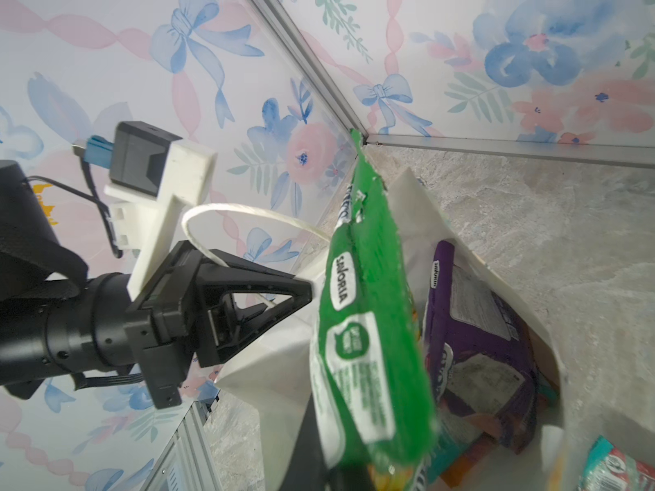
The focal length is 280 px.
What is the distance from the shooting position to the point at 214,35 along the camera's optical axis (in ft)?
1.551

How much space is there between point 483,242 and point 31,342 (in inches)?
18.20

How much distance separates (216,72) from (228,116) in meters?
0.068

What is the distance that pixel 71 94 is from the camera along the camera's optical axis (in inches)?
15.21

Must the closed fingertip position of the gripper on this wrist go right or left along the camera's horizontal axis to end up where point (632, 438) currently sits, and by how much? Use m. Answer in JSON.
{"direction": "right", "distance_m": 0.275}

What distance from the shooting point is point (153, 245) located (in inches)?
6.37

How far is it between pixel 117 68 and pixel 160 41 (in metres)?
0.076

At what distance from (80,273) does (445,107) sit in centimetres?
52.8

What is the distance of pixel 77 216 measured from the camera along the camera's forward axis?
0.425 metres

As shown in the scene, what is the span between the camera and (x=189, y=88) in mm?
472

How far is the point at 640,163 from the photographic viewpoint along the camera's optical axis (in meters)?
0.328

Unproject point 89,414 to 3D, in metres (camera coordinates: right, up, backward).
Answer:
(-0.450, -0.300, -0.521)

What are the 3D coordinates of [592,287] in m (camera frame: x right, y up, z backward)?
(0.293, -0.044, -0.302)

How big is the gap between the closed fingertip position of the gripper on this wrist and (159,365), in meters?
0.110

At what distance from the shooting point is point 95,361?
168mm

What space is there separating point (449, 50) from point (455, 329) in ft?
1.204

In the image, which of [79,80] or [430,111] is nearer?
[79,80]

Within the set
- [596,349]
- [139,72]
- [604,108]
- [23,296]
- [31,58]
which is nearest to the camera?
[23,296]

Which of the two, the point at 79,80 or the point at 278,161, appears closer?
the point at 79,80

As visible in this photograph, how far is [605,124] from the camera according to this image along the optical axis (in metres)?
0.346

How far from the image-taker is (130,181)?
15.0 centimetres

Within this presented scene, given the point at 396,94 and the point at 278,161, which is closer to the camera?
the point at 396,94

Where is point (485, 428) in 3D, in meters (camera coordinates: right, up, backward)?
(0.142, -0.155, -0.247)

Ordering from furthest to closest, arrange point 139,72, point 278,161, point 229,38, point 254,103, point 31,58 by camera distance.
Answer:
1. point 278,161
2. point 254,103
3. point 229,38
4. point 139,72
5. point 31,58

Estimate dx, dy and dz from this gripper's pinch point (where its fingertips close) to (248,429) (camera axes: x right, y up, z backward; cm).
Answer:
(-14.8, -27.4, -42.3)

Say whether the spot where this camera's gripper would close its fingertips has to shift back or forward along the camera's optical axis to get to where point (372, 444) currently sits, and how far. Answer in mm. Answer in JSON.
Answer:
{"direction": "back", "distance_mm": 38}

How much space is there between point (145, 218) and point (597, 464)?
394mm
